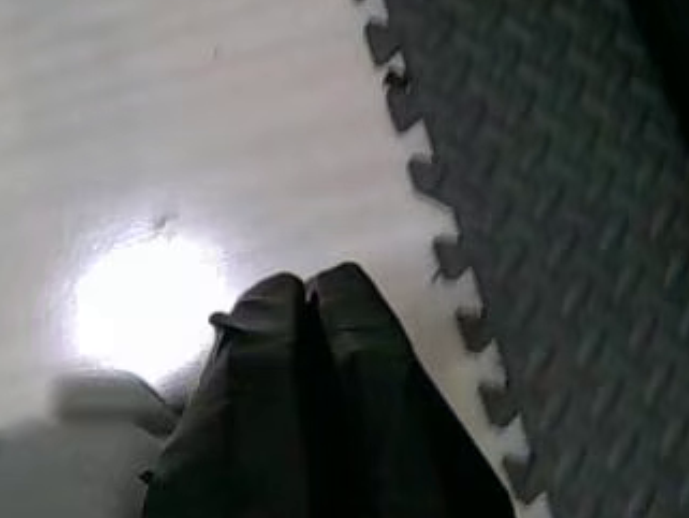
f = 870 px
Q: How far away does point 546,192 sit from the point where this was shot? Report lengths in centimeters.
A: 64.7 centimeters.
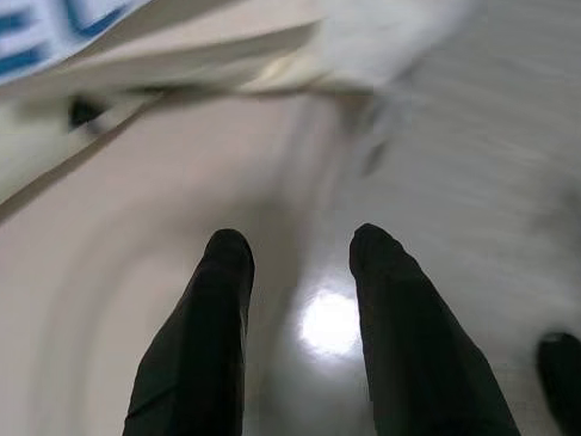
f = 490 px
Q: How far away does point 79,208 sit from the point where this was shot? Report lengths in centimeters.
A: 24.4 centimeters.
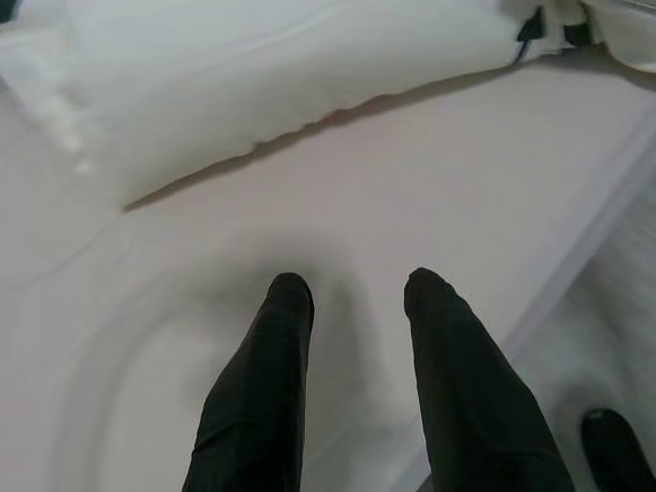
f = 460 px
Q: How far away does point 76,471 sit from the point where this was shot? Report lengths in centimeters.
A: 20.1 centimeters.
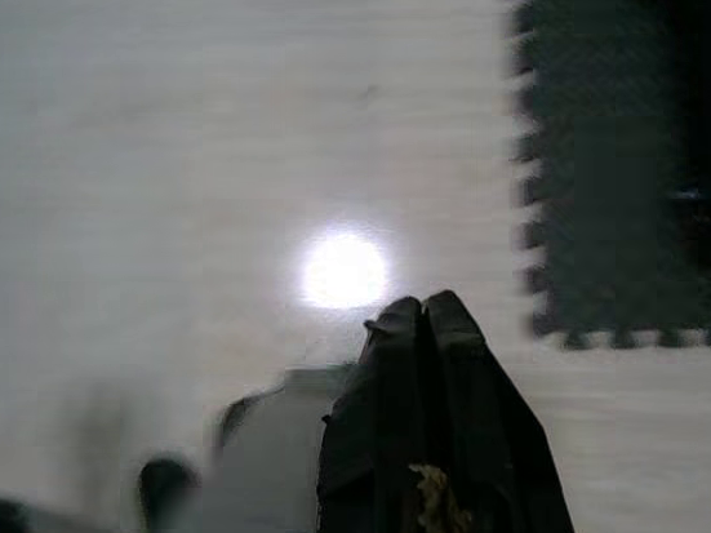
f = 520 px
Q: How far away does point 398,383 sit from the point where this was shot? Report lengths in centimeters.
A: 7.3 centimeters.
